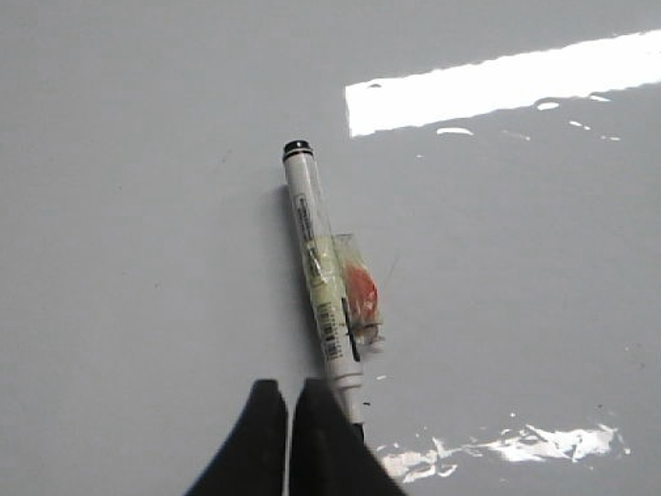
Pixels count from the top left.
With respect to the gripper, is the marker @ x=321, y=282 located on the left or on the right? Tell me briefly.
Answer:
Should be right.
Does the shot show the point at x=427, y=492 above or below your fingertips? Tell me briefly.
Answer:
The point at x=427, y=492 appears below the fingertips in the shot.
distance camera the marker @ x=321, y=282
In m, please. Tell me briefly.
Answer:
0.278 m or so.
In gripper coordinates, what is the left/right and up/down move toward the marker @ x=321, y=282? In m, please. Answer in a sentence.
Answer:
Move 0.016 m right and 0.042 m down.
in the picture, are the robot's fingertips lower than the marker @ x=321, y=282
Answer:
Yes.
